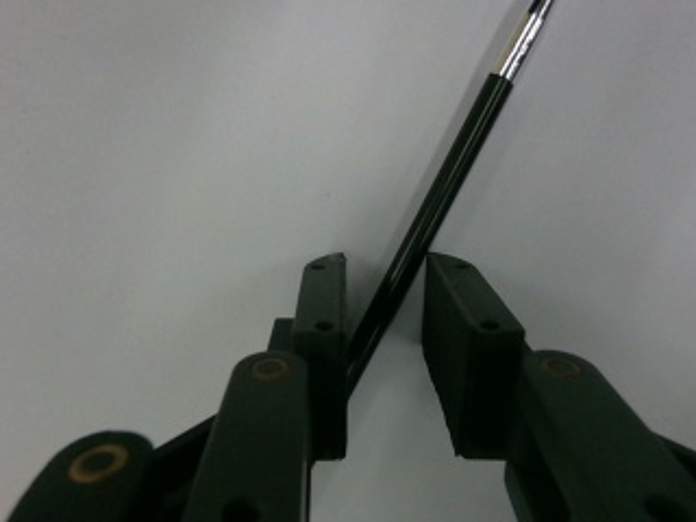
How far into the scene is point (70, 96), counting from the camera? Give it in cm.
around 10.6 centimetres
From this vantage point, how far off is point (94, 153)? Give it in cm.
around 10.8 centimetres
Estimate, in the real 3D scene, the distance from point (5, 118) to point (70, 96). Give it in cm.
around 1.6 centimetres
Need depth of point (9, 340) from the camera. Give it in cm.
around 11.4 centimetres
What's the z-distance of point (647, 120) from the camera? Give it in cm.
around 10.5 centimetres
